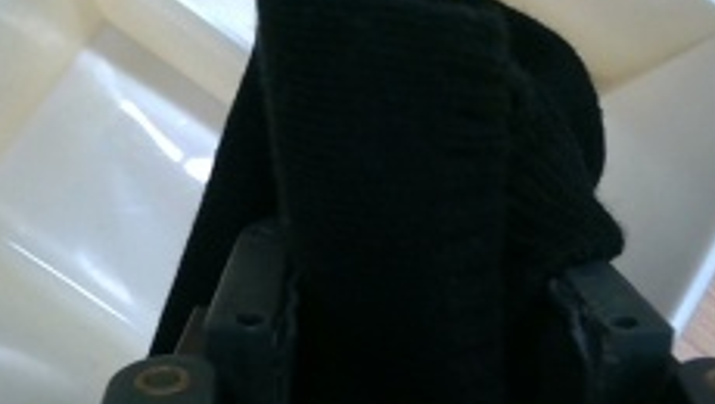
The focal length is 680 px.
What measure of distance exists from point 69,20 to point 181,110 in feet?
0.10

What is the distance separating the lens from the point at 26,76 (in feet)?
0.45

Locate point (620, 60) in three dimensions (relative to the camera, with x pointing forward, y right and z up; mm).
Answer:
(164, 63, 34)

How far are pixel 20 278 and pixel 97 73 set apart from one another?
0.05 m

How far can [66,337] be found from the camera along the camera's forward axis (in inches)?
5.54

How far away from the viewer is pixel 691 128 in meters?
0.13

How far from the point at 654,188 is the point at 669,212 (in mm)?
16

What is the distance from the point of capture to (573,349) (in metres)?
0.07

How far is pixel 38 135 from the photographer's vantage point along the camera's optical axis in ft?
0.50

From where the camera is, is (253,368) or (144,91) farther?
(144,91)

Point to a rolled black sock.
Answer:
(421, 135)

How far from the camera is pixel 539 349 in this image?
81 mm

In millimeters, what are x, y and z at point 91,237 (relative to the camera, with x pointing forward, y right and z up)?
(153, -61, -8)

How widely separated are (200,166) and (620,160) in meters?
0.10

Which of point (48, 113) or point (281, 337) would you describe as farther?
point (48, 113)

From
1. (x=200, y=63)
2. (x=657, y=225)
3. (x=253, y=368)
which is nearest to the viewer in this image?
(x=253, y=368)

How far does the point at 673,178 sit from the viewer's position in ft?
0.40

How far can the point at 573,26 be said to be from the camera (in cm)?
16.4
